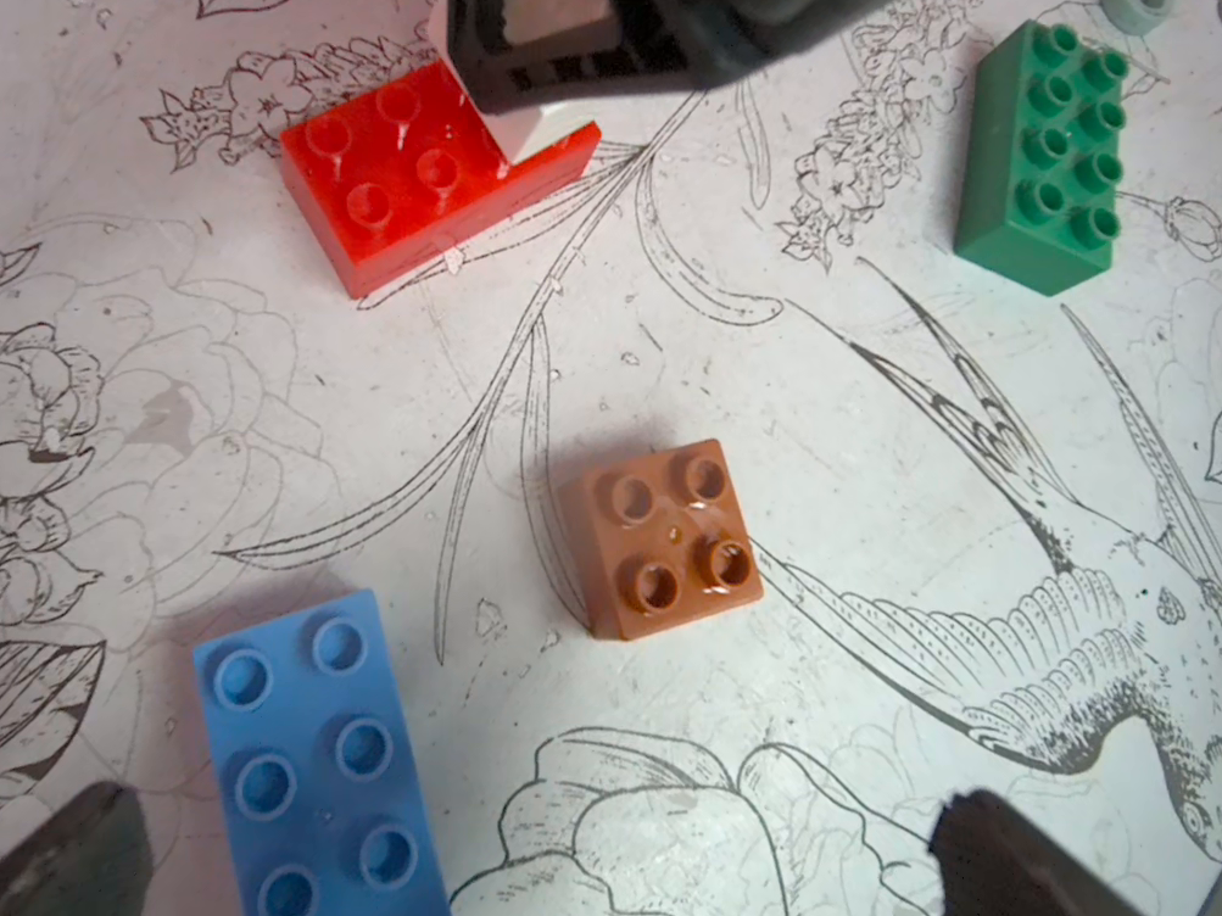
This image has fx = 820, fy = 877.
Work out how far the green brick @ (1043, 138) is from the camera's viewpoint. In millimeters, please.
218 mm
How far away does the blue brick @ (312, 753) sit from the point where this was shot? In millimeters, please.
142 mm
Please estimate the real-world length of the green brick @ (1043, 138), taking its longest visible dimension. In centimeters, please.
7.1 cm
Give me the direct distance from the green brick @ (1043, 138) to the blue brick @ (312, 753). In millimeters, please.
224 mm
